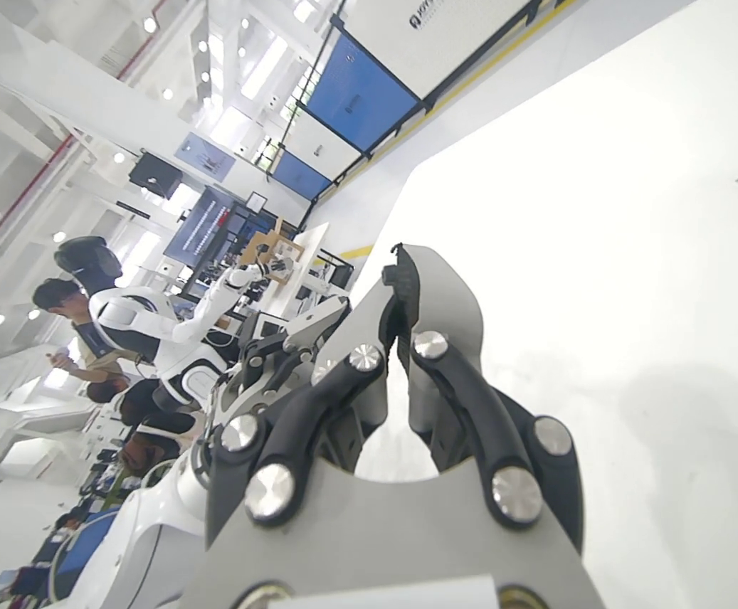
(1) Find the distance between the spot at 245,183 and the spot at 609,57. I need it in inches.
Solution: 195.0 in.
(2) Give the depth of the spot at 40,380 relative to the camera. I need it in inches.
Solution: 225.9 in.
(3) From the camera's point of view, is the spot at 566,174 more than 6 in away? Write 1 for yes and 0 for no.
Solution: 1
